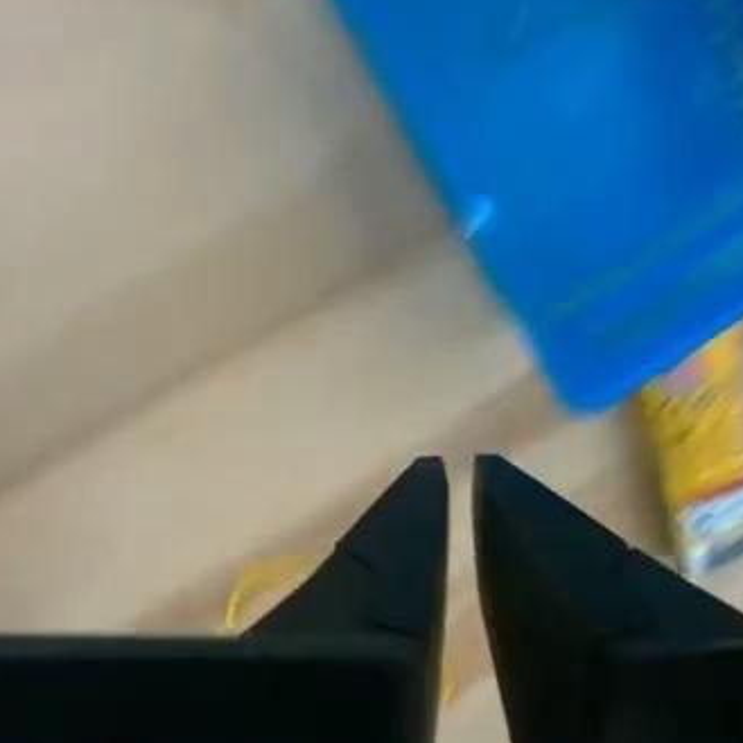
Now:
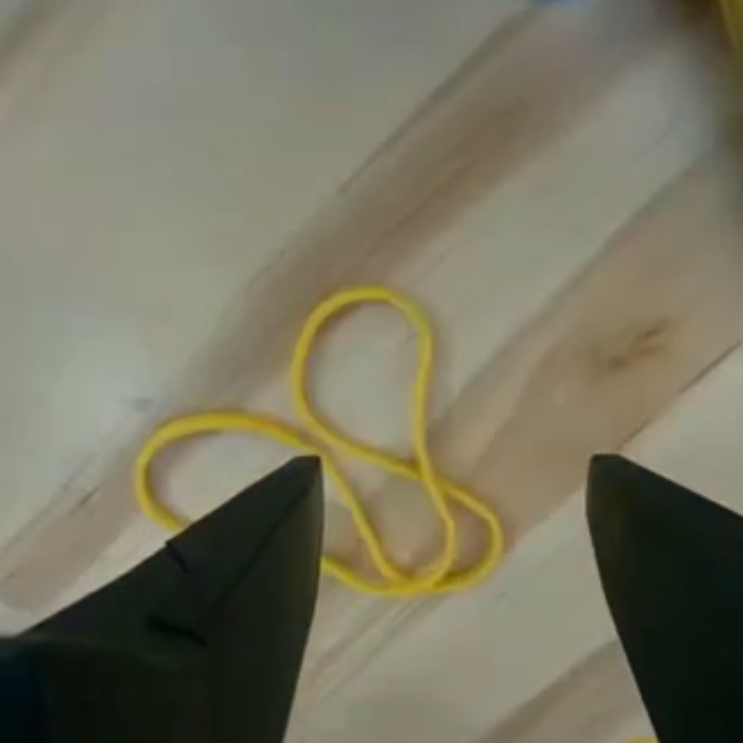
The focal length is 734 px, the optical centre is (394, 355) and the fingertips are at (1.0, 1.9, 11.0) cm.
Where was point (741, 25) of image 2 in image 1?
[644, 413]
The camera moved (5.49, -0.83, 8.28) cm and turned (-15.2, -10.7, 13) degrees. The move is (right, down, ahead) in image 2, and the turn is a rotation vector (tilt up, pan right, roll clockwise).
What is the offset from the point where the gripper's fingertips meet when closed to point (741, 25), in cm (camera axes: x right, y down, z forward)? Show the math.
In image 1: (644, 413)
Lens distortion: small
With the camera's turn undone = (644, 413) rotated by (15.2, 10.7, -13) degrees = (802, 132)
Disparity in y = 132 - 25 = 107 px
Pixels from centre = 132 - 355 = -223 px
Depth = (focal length × move down - pixels from centre × move ahead) / disparity = (734 × (-0.83) - (-223) × 8.28) / 107 = (-609.22 - (-1846.44)) / 107 = 1237.22 / 107 = 11.6 cm
Right of the camera = (x - centre x) × depth / focal length = (741 - 394) × 11.6 / 734 = 5.5 cm
Down from the camera = (y - centre y) × depth / focal length = (25 - 355) × 11.6 / 734 = -5.2 cm
Offset = (right, down, depth) - fingertips = (5.5, -5.2, 11.6) - (1.0, 1.9, 11.0) = (4.5, -7.1, 0.6) cm
Would the fingertips close on that exact spot? no
